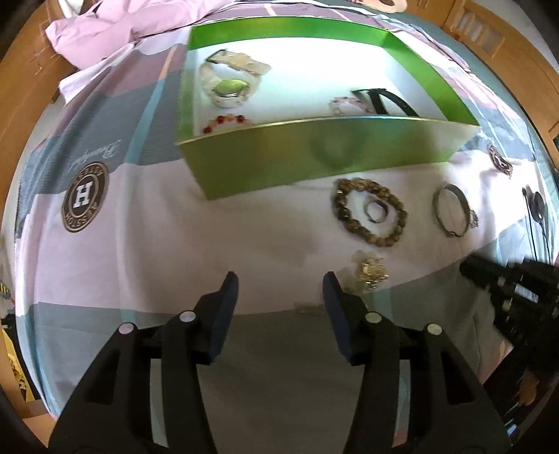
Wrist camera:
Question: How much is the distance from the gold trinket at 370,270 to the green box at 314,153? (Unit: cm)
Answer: Approx. 9.7 cm

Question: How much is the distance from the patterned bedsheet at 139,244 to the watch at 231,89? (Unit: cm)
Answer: Approx. 17.1 cm

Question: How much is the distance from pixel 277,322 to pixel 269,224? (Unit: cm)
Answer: Approx. 7.2 cm

